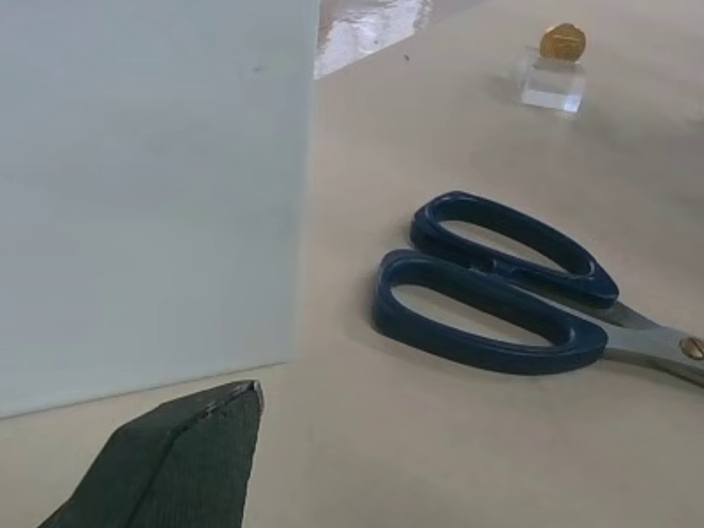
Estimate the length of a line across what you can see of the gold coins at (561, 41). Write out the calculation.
Real size ≈ 2.1 cm
Endpoints: (542, 38), (584, 46)
Size in the image = √((584 − 542)² + (46 − 38)²) = 43 px
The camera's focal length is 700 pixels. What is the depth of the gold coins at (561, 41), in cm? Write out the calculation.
Distance = focal length × real size / size in the image = 700 × 2.1 / 43 = 34.2 cm
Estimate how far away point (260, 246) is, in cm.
17.0
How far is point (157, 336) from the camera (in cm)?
17.0
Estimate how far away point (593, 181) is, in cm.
29.9
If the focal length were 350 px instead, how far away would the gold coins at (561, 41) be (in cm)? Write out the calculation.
Distance = focal length × real size / size in the image = 350 × 2.1 / 43 = 17.1 cm
